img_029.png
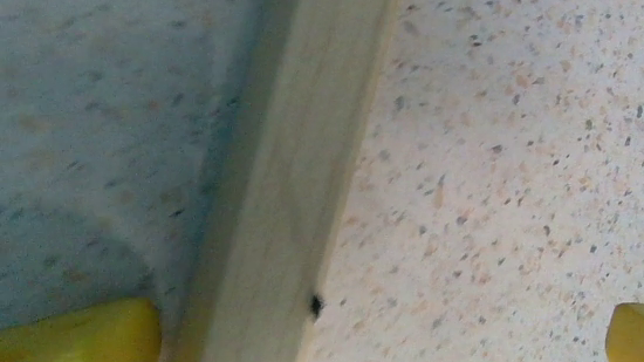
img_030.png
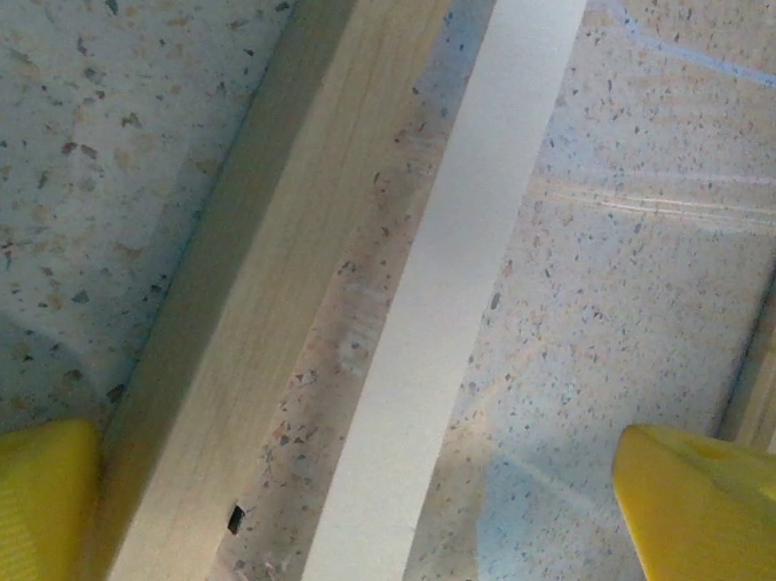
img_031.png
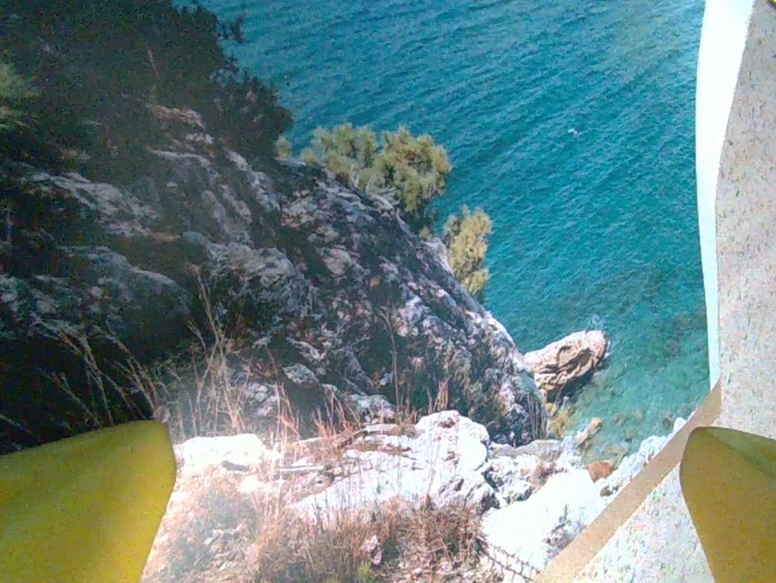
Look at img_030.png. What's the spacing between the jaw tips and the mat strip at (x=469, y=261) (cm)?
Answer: From the end effector fingertips to the mat strip at (x=469, y=261) it is 6.4 cm.
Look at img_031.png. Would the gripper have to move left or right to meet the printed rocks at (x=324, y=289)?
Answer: Compared with the jaws, the printed rocks at (x=324, y=289) is off to the left.
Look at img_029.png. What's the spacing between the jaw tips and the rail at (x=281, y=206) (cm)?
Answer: The gap between the jaw tips and the rail at (x=281, y=206) is about 3.3 cm.
